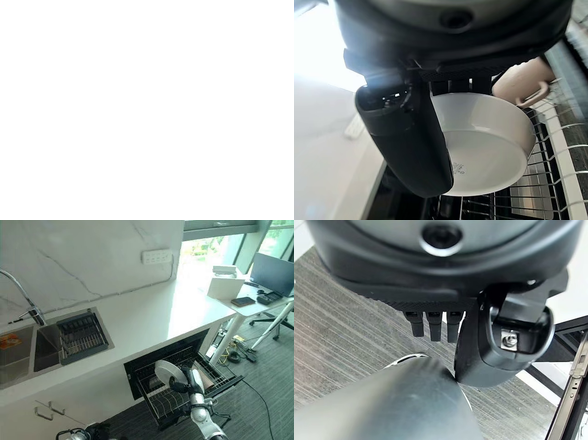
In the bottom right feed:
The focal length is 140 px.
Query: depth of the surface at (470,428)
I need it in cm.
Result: 8 cm
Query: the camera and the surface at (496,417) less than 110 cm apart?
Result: Yes
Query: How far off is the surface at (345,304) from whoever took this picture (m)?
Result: 0.56 m
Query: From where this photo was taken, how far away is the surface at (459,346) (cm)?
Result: 8 cm
